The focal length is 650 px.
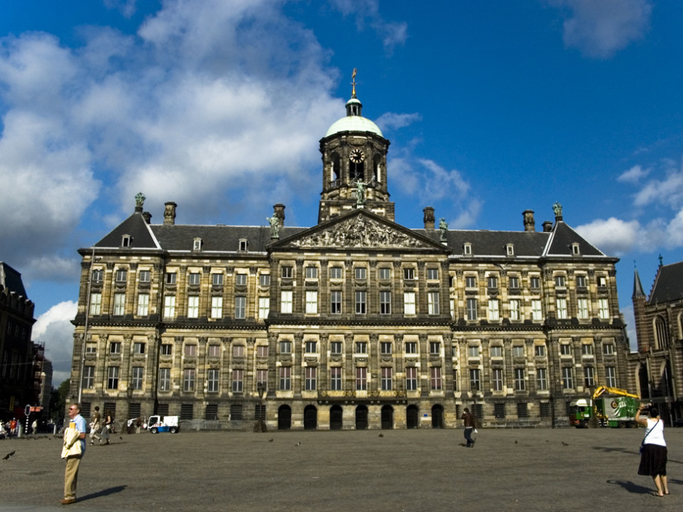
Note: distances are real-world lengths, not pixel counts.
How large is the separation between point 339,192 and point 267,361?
726 inches

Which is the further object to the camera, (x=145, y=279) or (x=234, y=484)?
(x=145, y=279)

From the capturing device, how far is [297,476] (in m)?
17.7

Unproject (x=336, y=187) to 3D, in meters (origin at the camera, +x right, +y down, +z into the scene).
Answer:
(-0.55, -7.00, 66.97)

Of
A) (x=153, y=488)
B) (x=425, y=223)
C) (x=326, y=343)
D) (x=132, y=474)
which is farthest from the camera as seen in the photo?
(x=425, y=223)

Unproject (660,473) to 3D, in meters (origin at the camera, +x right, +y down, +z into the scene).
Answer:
(6.49, 4.43, 13.18)

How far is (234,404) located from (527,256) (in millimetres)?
32341

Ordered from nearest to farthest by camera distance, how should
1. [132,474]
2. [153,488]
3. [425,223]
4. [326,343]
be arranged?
[153,488] < [132,474] < [326,343] < [425,223]

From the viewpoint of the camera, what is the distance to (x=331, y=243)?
6051 centimetres

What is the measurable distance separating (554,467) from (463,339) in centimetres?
4438

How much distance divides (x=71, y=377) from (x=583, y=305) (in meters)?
48.5

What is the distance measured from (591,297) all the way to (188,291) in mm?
39280

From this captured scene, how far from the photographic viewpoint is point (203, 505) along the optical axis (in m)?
12.9

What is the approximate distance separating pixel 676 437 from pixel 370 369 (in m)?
27.2

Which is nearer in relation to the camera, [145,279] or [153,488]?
[153,488]

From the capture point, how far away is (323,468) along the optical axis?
65.1ft

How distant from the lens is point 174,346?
61.0 meters

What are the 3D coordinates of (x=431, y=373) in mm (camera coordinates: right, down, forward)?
(8054, 10583, 58548)

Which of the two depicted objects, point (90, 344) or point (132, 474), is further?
point (90, 344)

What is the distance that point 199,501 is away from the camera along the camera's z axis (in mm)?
13391

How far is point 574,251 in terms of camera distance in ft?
215

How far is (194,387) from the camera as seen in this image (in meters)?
60.4

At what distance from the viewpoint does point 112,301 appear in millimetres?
61100
